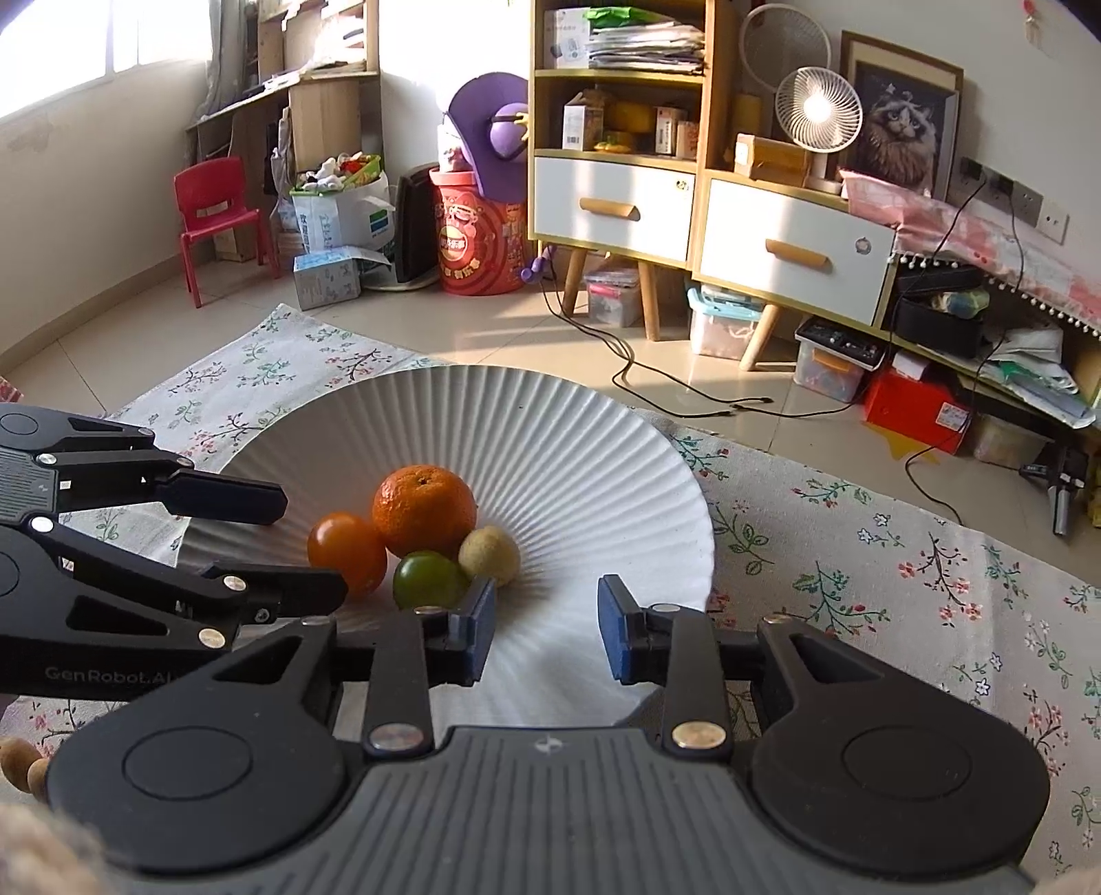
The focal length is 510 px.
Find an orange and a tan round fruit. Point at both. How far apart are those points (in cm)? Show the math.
Orange: pixel (422, 508), depth ≈ 19.2 cm
Tan round fruit: pixel (490, 554), depth ≈ 18.6 cm
Difference in the image plane ≈ 3.2 cm
Depth difference = 19.2 − 18.6 = 0.6 cm
Straight-line distance = √(difference in the image plane² + depth difference²) = √(3.2² + 0.6²) = 3.3 cm
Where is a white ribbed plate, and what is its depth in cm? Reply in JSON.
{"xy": [590, 489], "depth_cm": 22.0}
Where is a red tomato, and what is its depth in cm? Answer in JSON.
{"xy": [345, 542], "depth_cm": 18.0}
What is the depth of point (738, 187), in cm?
78.4
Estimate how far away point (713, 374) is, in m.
1.011
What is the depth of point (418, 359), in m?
0.359
